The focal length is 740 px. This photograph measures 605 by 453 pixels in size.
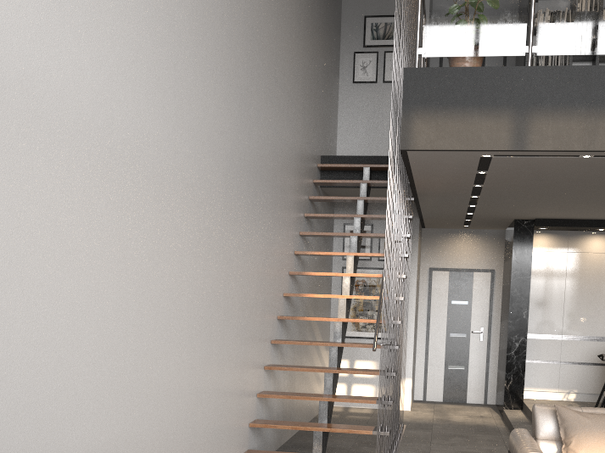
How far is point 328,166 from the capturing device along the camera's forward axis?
909 cm

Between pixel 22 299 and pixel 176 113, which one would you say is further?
pixel 176 113

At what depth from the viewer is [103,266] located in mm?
3498

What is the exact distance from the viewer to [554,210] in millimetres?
8903

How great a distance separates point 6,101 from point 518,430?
154 inches

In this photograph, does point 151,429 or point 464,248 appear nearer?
point 151,429

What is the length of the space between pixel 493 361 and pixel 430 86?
6378mm

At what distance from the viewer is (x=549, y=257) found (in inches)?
396

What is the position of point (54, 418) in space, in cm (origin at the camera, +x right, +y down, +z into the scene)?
(-103, 79, 301)

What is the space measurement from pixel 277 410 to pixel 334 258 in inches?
145

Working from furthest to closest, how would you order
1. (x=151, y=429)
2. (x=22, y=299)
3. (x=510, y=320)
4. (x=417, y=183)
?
(x=510, y=320)
(x=417, y=183)
(x=151, y=429)
(x=22, y=299)

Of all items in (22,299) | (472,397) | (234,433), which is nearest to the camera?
(22,299)

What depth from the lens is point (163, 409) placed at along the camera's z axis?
4185 millimetres

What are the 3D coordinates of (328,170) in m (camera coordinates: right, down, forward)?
(0.32, -0.66, 9.31)

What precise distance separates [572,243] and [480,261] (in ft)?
5.20

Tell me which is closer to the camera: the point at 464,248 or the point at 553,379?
the point at 553,379

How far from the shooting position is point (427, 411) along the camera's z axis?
1008 cm

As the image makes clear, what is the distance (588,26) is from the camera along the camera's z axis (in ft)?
18.8

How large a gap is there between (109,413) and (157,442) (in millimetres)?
663

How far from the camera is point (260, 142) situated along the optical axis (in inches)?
252

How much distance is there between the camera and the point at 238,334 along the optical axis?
5730mm

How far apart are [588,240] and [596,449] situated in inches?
232

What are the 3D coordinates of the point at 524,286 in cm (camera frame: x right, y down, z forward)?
(293, 78, 976)
